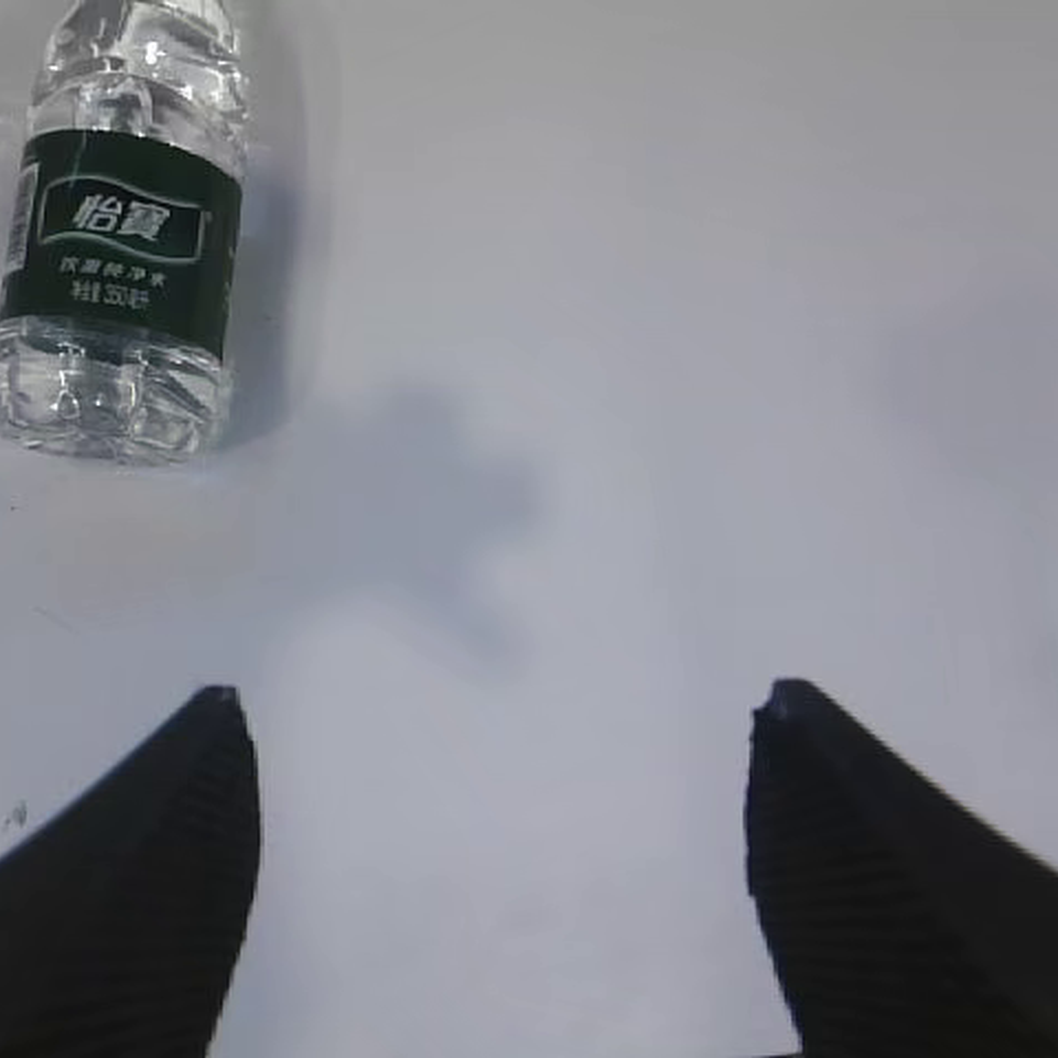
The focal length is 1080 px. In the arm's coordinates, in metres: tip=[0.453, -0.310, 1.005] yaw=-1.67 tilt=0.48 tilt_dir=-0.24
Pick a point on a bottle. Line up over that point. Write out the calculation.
Bottle: at (111, 369)
Where the gripper would land: (436, 603)
Gap right in the image: about -0.089 m
Gap up in the image: about 0.066 m
Image right, in the arm's axes = (cos(yaw), sin(yaw)) = (cos(-1.67), sin(-1.67)) = (-0.099, -0.995)
Image up, in the arm's axes = (-sin(yaw), cos(yaw)) = (0.995, -0.099)
Move = gap right * image right + gap up * image up = -0.089 * (-0.099, -0.995) + 0.066 * (0.995, -0.099) = (0.074, 0.082) m
New position = tip + move = (0.453, -0.310) + (0.074, 0.082) = (0.527, -0.228) m
Distance to move = sqrt(0.074^2 + 0.082^2) = 0.110 m
Lined up to begin with (within 0.02 m)? 0.110 >= 0.02, so no
